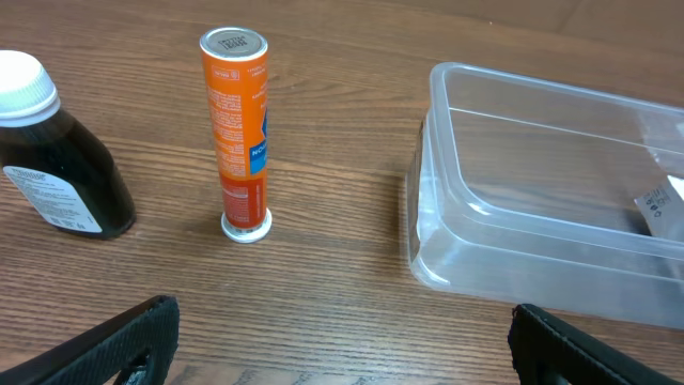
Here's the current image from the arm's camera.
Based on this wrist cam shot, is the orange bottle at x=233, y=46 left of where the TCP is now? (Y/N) Y
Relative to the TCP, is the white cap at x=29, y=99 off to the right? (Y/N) N
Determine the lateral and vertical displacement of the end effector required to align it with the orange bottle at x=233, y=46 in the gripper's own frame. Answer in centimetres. It's 4.4 centimetres to the left and 6.4 centimetres up in the gripper's frame.
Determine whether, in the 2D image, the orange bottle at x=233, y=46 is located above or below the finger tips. In the 2D image, the orange bottle at x=233, y=46 is above the finger tips.
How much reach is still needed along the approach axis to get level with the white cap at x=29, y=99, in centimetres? Still 8.1 centimetres.
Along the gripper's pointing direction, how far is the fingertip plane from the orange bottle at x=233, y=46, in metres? It's 0.082 metres.
